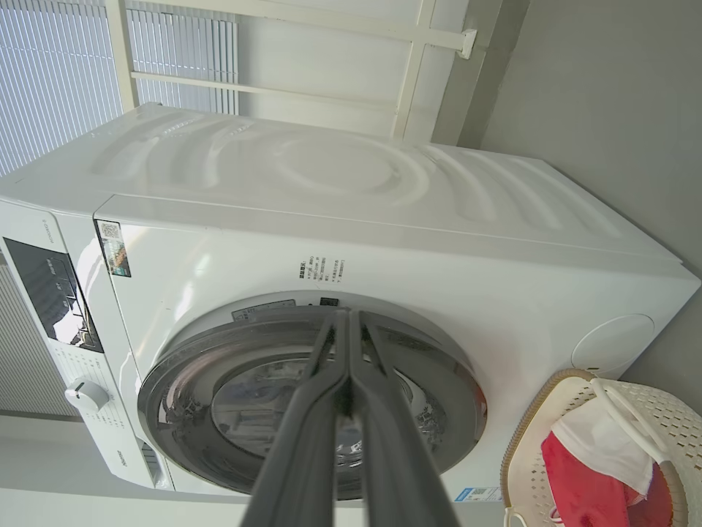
Under 0.9 m from the camera, the machine at column 338, row 220? Return JSON.
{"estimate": true}

Under 0.7 m from the camera, point column 476, row 77? Return JSON.
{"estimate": false}

Under 0.96 m from the camera, point column 284, row 197? Return JSON.
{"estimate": true}

Under 1 m from the camera, point column 476, row 489? Return JSON.
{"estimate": true}

Under 0.8 m from the camera, point column 107, row 297? Return JSON.
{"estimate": true}

Under 5 m from the camera, point column 36, row 402? Return JSON.
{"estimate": true}

